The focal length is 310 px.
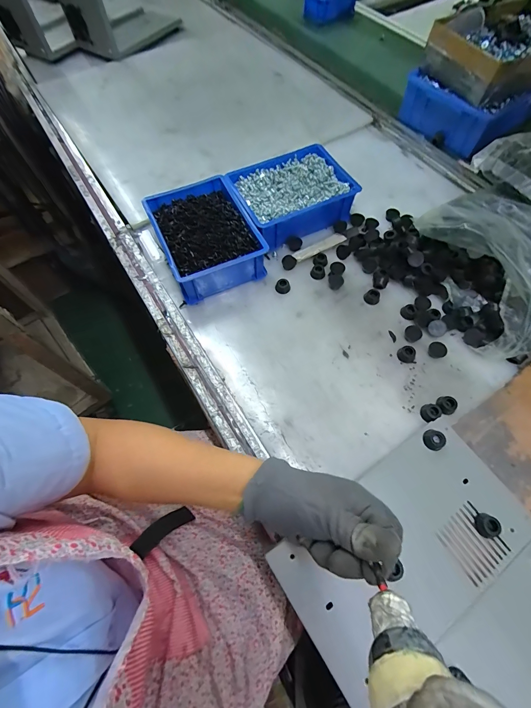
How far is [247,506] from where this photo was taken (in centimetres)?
28.9

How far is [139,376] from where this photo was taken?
4.615 feet

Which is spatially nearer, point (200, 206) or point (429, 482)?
point (429, 482)

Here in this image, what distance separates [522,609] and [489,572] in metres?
0.039

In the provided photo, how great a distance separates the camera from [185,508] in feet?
1.464

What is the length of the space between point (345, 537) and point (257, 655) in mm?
304

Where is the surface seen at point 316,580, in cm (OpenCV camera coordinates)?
(5.3, 23.6, 32.8)

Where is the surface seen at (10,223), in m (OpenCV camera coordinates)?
(-0.859, -0.440, 1.057)

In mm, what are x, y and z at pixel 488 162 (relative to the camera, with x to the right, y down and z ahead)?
(343, -295, 483)

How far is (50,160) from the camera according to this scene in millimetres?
858

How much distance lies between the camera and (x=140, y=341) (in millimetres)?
1337

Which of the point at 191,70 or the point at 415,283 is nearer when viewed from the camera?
the point at 415,283

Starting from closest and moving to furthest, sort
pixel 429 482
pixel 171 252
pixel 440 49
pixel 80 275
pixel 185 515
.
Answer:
pixel 429 482 → pixel 185 515 → pixel 171 252 → pixel 440 49 → pixel 80 275

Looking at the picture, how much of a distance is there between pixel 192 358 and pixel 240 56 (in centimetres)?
79.7

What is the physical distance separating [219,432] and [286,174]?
1.538ft

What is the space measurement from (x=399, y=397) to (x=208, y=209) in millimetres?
418

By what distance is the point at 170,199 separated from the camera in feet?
1.787

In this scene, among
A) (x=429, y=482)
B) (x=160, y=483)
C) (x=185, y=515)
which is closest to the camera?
(x=160, y=483)

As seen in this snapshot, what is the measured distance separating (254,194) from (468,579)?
2.008 ft

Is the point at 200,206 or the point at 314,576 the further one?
the point at 200,206

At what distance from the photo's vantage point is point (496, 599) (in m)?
0.321

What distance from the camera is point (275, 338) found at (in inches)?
18.97

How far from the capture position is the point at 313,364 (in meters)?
0.456
